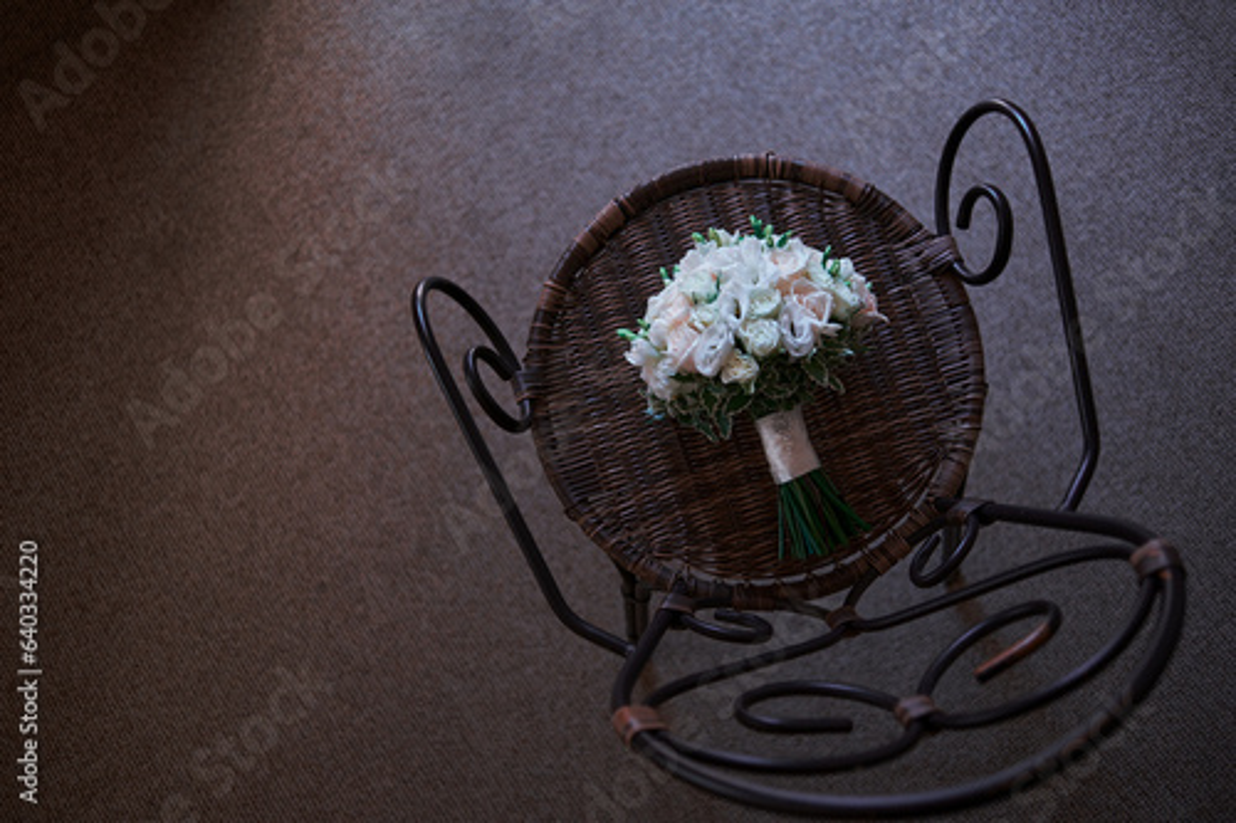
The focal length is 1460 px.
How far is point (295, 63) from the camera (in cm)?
184.2
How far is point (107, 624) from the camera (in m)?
1.643
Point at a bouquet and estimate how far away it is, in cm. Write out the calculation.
Position in the image: (760, 359)
Edge pixels: (715, 228), (819, 554)
Size in the image = sqrt((819 - 715)^2 + (554 - 228)^2) = 342 px
True size ≈ 28.0 cm
Distance = focal length * true size / size in the image = 1460 * 28.0 / 342 = 119.5 cm
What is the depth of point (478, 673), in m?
1.589
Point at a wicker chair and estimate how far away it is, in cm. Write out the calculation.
Position in the image: (732, 495)
Edge pixels: (569, 250), (1081, 747)
Size in the image = sqrt((1081 - 569)^2 + (747 - 250)^2) = 714 px
True size ≈ 64.4 cm
Distance = focal length * true size / size in the image = 1460 * 64.4 / 714 = 131.7 cm
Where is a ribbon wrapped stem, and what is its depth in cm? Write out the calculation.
Position in the image: (804, 490)
Edge pixels: (774, 413), (826, 554)
Size in the image = sqrt((826 - 774)^2 + (554 - 413)^2) = 150 px
True size ≈ 12.9 cm
Distance = focal length * true size / size in the image = 1460 * 12.9 / 150 = 125.6 cm
